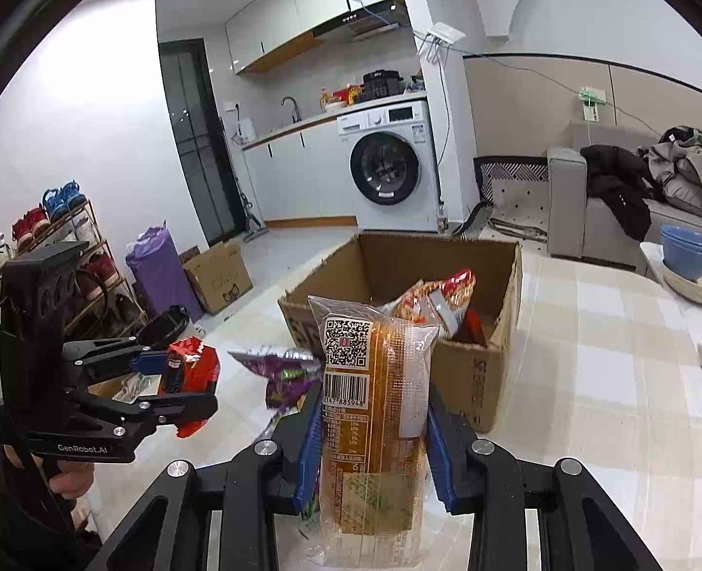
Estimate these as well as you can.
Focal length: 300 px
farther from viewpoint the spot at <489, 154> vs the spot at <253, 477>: the spot at <489, 154>
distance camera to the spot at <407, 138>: 6.2 feet
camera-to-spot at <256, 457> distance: 0.2 feet
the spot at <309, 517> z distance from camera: 0.7 feet
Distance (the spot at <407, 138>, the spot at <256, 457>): 7.1 feet
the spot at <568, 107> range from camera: 5.5 feet
